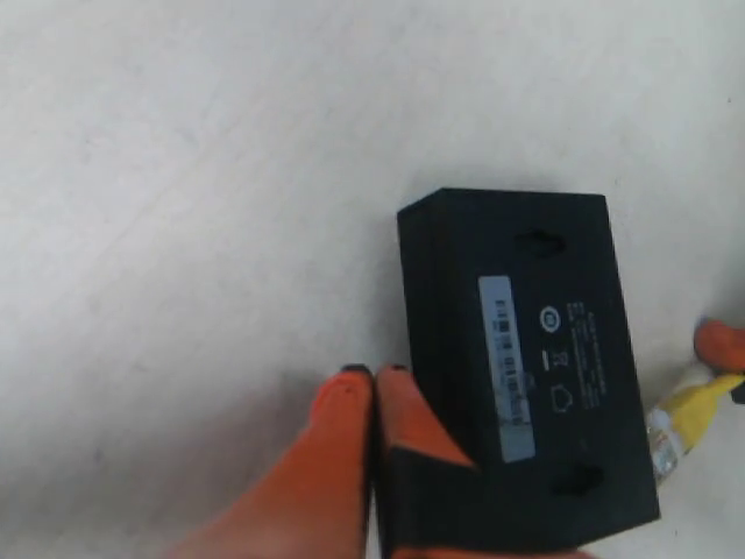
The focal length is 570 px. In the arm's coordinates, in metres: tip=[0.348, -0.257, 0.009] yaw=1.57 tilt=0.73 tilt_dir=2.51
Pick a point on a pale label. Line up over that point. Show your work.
Pale label: at (508, 367)
Where the gripper would land: (355, 404)
Gap right in the image ≈ 0.023 m
Gap up in the image ≈ 0.008 m
Image right, in the arm's axes = (cos(yaw), sin(yaw)) = (cos(1.57), sin(1.57)) = (0.001, 1.000)
Image up, in the arm's axes = (-sin(yaw), cos(yaw)) = (-1.000, 0.001)
Move = gap right × image right + gap up × image up = 0.023 × (0.001, 1.000) + 0.008 × (-1.000, 0.001) = (-0.008, 0.023) m
Target = tip + move = (0.348, -0.257) + (-0.008, 0.023) = (0.340, -0.234) m
Distance to move = √((-0.008)² + 0.023²) = 0.024 m
Lined up to begin with (within 0.02 m)? 0.024 ≥ 0.02, so no
